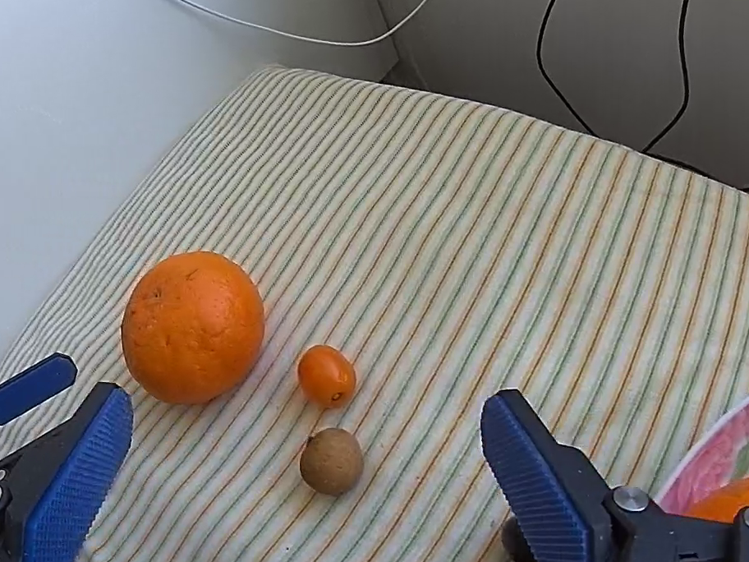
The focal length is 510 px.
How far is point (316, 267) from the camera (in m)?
0.254
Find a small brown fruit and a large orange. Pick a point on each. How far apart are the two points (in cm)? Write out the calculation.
Small brown fruit: at (329, 458), depth ≈ 17.8 cm
Large orange: at (192, 325), depth ≈ 20.6 cm
Difference in the image plane ≈ 7.3 cm
Depth difference = 20.6 − 17.8 = 2.8 cm
Distance = √(difference in the image plane² + depth difference²) = √(7.3² + 2.8²) = 7.8 cm
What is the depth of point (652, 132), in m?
0.336
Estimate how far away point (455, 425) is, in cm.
18.4
